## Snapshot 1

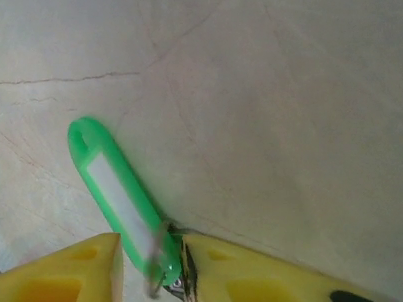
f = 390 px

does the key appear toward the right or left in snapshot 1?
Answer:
left
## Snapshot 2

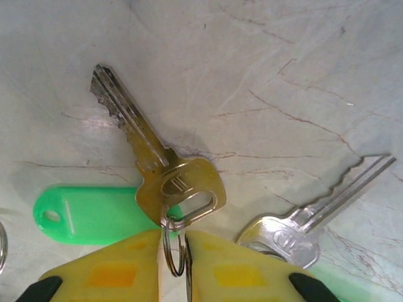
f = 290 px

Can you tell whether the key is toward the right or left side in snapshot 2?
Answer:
right
